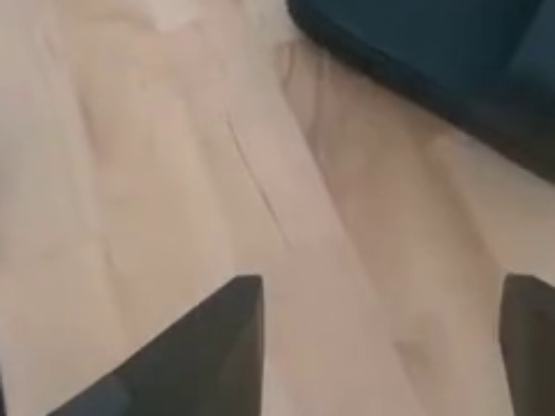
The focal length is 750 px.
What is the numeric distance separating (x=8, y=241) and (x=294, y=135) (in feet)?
0.438

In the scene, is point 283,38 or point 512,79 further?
point 283,38

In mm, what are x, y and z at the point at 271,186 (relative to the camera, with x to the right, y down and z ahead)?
(-2, -10, 330)

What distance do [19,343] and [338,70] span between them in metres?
0.183

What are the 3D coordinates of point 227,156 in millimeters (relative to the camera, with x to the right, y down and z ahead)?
(-22, -24, 340)

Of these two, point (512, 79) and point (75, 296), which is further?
point (75, 296)

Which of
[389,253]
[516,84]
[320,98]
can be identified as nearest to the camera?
[516,84]

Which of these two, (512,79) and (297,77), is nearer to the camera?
(512,79)

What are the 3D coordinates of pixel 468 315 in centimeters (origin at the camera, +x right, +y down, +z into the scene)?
(7.4, 4.2, 29.1)

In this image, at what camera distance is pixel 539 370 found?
92 mm

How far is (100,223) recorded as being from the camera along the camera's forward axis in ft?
1.096

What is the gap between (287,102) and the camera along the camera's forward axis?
0.349 metres

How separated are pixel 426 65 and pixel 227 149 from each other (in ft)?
0.314

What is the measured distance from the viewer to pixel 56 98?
1.211 feet

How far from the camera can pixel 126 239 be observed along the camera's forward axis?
12.94 inches

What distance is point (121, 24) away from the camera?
0.385 metres

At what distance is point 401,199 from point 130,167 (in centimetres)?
12.3

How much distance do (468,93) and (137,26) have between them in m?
0.175

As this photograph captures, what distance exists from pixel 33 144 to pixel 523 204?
22.4 cm

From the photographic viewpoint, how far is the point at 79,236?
0.333 metres

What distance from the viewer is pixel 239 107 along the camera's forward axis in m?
0.351

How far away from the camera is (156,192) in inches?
13.26

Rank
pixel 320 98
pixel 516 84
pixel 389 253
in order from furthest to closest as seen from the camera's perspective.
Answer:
pixel 320 98, pixel 389 253, pixel 516 84
